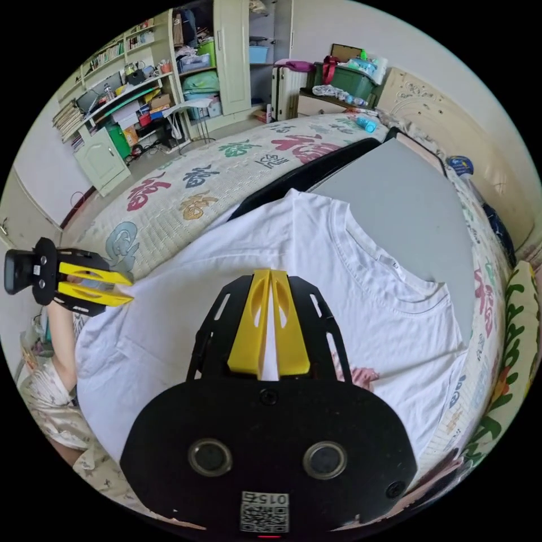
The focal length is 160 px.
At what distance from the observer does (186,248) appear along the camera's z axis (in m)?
0.24

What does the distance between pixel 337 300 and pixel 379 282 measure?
0.300 ft

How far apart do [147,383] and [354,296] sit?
0.35m

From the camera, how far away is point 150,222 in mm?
277

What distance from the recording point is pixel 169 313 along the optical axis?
8.24 inches

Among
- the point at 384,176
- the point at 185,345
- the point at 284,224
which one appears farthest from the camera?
the point at 384,176

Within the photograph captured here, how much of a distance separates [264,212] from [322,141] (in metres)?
0.49

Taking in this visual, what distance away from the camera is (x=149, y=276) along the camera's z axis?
0.23m

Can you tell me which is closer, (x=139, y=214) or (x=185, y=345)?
(x=185, y=345)

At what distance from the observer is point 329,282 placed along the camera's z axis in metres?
0.24

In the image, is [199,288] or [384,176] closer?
[199,288]

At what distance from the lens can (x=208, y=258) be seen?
24.0 cm

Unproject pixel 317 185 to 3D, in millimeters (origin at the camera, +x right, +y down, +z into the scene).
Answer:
(103, -210, 332)

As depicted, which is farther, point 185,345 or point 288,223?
point 288,223

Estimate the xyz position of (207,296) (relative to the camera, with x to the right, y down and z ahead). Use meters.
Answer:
(-0.096, 0.030, 0.221)

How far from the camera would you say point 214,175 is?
351 mm

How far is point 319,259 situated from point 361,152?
1.851 ft

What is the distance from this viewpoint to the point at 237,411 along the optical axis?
40 millimetres

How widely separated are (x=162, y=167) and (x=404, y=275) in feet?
2.38

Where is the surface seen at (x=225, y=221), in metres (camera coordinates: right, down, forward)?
(-0.086, -0.097, 0.272)

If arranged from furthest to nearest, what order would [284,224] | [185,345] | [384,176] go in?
[384,176] → [284,224] → [185,345]

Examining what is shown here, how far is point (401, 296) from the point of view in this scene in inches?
9.04

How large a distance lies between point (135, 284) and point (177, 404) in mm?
279
